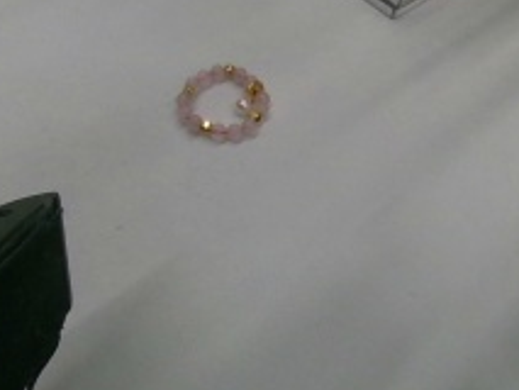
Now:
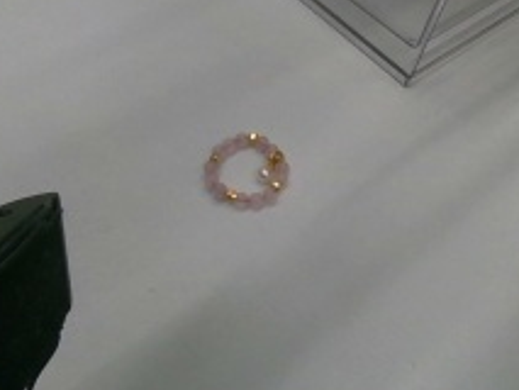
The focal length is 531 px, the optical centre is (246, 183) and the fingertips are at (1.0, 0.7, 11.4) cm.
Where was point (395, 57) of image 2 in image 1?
out of view
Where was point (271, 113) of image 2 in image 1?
[248, 45]
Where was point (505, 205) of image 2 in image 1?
[498, 141]
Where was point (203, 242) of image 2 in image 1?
[177, 176]
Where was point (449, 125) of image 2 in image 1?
[438, 57]
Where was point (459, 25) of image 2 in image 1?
out of view
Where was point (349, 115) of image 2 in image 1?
[333, 47]
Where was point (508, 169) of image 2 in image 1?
[500, 101]
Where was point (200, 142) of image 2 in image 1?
[173, 72]
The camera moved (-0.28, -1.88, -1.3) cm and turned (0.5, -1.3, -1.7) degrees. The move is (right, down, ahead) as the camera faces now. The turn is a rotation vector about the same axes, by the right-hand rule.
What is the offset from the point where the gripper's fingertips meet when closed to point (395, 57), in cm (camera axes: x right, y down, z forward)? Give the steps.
In image 1: out of view, so can't triangulate
Depth by eye: about 20.4 cm
Right of the camera = (x - centre x) * depth / focal length = (395 - 246) * 20.4 / 531 = 5.7 cm
Down from the camera = (y - centre y) * depth / focal length = (57 - 183) * 20.4 / 531 = -4.8 cm
From the fingertips = (right, down, depth) - fingertips = (5.7, -4.8, 20.4) - (1.0, 0.7, 11.4) = (4.7, -5.5, 9.0) cm
Between the fingers? no
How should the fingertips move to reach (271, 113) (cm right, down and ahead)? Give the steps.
In image 1: (248, 45)
Lens distortion: small
Corrected for the turn = (248, 45) rotated by (-0.5, 1.3, 1.7) degrees = (264, 50)
Disparity in y = 50 - 113 = -63 px
Pixels from centre = 50 - 183 = -133 px
Depth = (focal length * move down - pixels from centre * move ahead) / disparity = (531 * (-1.88) - (-133) * (-1.3)) / (-63) = (-998.28 - 172.9) / (-63) = -1171.18 / (-63) = 18.6 cm
Right of the camera = (x - centre x) * depth / focal length = (271 - 246) * 18.6 / 531 = 0.9 cm
Down from the camera = (y - centre y) * depth / focal length = (113 - 183) * 18.6 / 531 = -2.5 cm
From the fingertips = (right, down, depth) - fingertips = (0.9, -2.5, 18.6) - (1.0, 0.7, 11.4) = (-0.1, -3.2, 7.2) cm
Between the fingers? no
